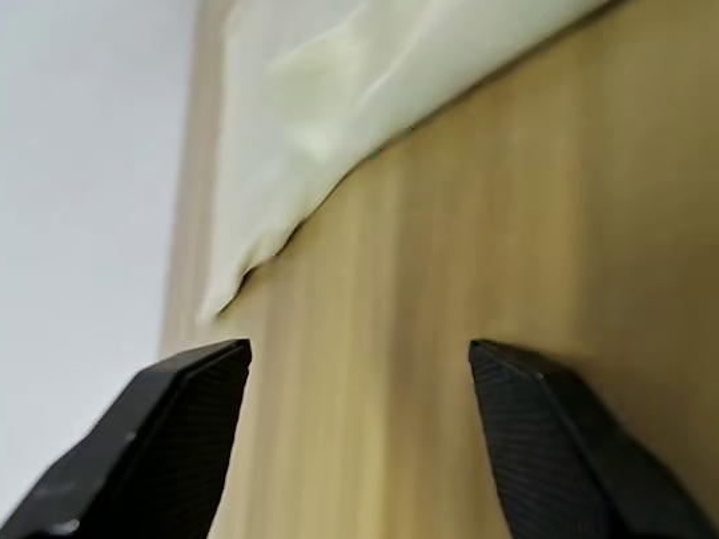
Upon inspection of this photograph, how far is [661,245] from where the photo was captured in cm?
7.6

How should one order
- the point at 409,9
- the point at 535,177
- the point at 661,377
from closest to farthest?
the point at 661,377, the point at 535,177, the point at 409,9

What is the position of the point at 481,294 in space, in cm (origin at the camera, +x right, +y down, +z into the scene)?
(3.0, 0.6, 9.9)

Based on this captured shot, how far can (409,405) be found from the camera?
12.3cm

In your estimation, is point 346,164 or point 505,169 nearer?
point 505,169

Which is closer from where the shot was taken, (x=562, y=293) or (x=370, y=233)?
(x=562, y=293)

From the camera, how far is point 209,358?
77 millimetres

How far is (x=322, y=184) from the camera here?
0.170 m

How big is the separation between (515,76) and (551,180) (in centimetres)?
3.2

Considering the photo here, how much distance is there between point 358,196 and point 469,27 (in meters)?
0.066

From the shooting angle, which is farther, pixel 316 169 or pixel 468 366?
pixel 316 169

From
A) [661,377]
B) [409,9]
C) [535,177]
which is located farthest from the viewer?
[409,9]

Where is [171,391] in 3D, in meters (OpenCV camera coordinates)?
(-0.031, 0.020, 0.064)

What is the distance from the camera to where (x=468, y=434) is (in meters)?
0.099

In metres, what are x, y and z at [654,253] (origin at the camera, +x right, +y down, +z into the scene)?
(0.055, -0.003, 0.077)

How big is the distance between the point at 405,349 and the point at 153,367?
0.079 meters

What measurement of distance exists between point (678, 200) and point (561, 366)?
3.6 centimetres

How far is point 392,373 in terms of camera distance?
0.436ft

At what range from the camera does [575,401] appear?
0.064 metres

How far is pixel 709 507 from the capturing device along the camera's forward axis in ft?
0.190

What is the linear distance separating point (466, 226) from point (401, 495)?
0.274 feet

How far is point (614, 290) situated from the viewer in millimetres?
79

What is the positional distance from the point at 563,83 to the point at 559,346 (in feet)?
0.197
